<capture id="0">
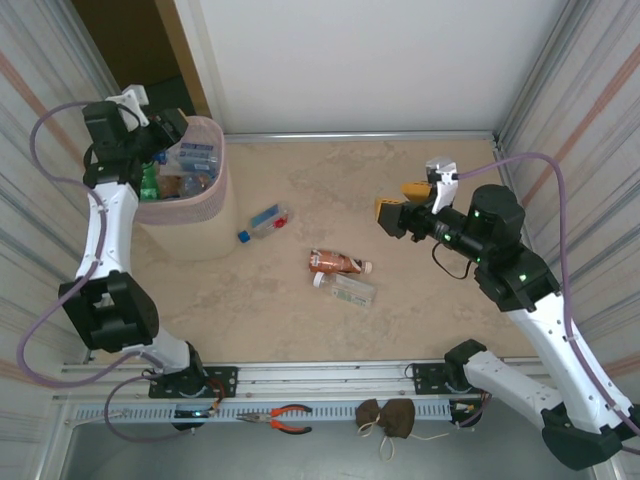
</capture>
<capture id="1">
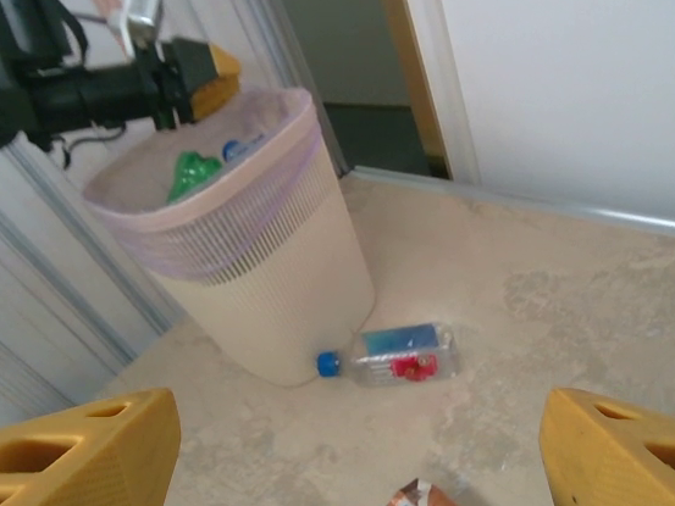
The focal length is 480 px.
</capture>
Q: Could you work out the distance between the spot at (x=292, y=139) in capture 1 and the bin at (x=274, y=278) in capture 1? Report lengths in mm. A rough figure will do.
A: 146 millimetres
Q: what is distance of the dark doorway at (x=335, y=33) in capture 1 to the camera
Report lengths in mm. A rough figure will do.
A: 2906 millimetres
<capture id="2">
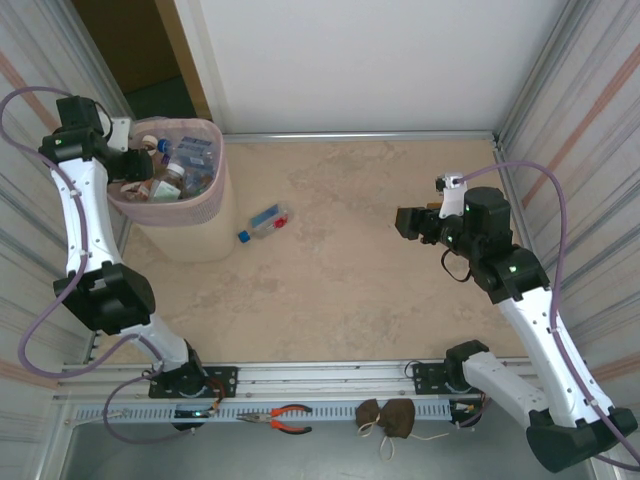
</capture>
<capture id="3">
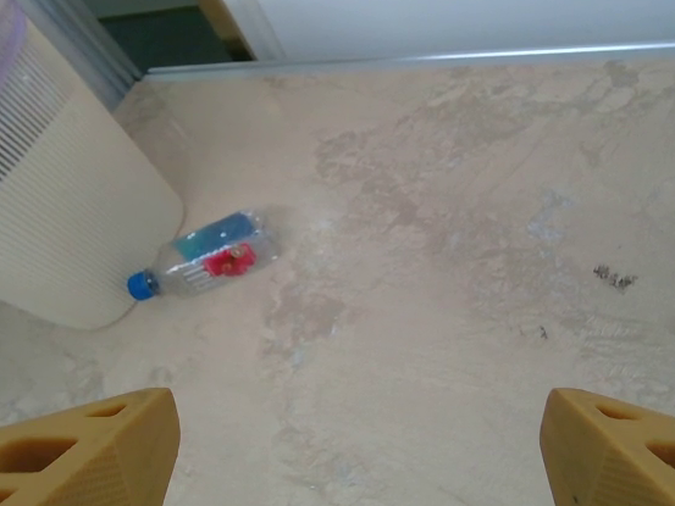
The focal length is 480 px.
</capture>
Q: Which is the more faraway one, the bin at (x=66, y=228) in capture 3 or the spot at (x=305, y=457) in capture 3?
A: the bin at (x=66, y=228) in capture 3
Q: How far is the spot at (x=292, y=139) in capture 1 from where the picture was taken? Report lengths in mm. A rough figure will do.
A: 478 millimetres
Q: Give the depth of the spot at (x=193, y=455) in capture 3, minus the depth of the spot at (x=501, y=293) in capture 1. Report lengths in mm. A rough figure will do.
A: -178 millimetres
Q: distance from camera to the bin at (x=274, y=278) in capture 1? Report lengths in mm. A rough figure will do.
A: 514 millimetres
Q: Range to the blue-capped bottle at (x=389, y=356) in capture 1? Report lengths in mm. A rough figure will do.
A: 547 millimetres
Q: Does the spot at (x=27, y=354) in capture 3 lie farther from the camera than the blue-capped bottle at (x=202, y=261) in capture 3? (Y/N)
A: Y
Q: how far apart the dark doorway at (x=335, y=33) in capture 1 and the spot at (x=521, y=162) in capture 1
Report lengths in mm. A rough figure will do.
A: 2446 millimetres
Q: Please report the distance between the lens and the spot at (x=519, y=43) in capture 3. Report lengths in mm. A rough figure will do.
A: 627 millimetres
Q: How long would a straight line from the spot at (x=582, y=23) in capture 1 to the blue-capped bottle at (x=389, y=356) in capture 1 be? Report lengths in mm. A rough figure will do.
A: 480 millimetres
